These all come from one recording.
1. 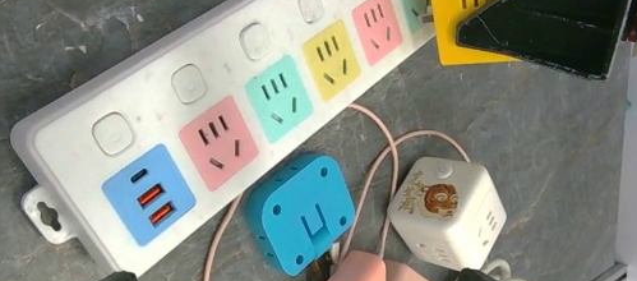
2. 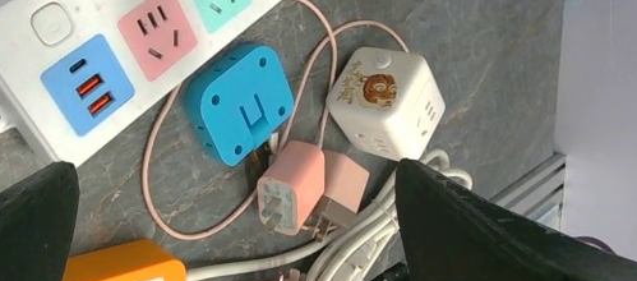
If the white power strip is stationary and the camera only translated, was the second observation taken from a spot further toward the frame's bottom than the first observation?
yes
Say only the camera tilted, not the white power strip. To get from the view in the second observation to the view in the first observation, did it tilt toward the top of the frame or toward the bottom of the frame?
toward the top of the frame
